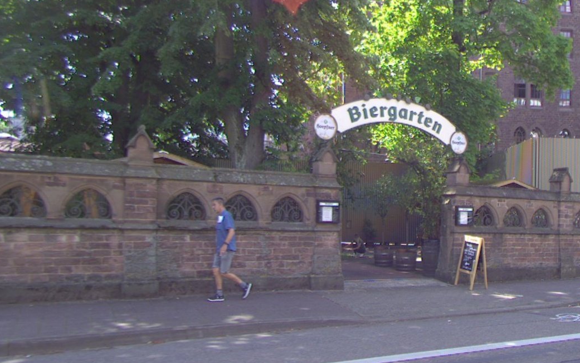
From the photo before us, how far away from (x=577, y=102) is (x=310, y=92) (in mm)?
31141

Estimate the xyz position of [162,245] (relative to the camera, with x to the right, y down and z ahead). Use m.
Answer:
(-2.20, 1.10, 10.19)

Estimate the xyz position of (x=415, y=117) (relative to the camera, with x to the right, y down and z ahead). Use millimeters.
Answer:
(2892, -1421, 12416)

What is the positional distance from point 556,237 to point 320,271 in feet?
22.8

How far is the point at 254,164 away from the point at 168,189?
3.46 metres

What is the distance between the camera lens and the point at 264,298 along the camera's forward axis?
9603mm

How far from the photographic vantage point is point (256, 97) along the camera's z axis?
13.4 m

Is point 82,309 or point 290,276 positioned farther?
point 290,276

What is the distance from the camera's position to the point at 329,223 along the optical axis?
37.1 feet

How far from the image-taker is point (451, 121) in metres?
15.6

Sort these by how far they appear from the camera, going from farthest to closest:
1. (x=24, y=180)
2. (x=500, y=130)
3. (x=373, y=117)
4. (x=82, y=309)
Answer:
(x=500, y=130)
(x=373, y=117)
(x=24, y=180)
(x=82, y=309)

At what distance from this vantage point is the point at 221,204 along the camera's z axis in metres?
9.91

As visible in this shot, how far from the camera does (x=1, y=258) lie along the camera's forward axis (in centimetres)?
940

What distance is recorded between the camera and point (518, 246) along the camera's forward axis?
43.6 feet

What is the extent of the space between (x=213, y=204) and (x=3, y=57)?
6.91m

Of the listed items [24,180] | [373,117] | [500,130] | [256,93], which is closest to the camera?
[24,180]

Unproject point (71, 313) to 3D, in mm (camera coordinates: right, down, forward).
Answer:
(-3085, 1835, 8447)

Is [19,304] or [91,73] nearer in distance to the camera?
[19,304]

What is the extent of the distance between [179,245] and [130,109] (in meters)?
6.82

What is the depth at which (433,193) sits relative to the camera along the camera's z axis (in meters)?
13.5

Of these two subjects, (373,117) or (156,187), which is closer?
(156,187)

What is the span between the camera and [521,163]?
20.3 m

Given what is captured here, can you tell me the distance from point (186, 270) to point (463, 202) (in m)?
6.45
